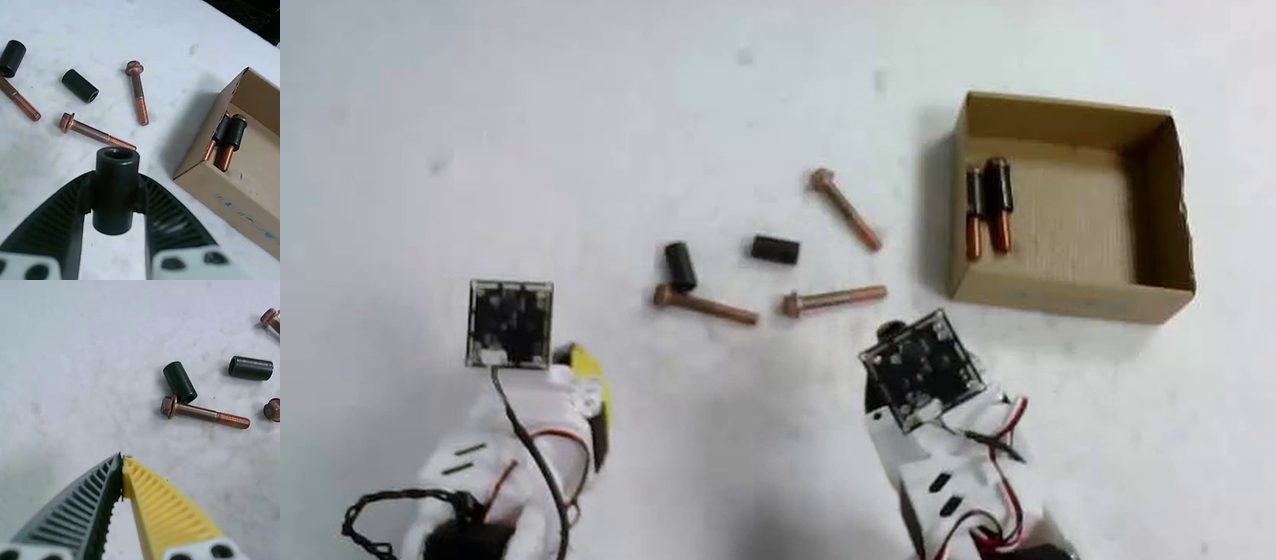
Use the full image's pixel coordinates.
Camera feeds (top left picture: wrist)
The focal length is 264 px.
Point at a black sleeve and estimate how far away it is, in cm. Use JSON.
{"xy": [115, 200], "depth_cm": 11.9}
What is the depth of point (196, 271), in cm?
7.2
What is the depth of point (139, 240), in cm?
21.1
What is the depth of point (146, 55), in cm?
31.7
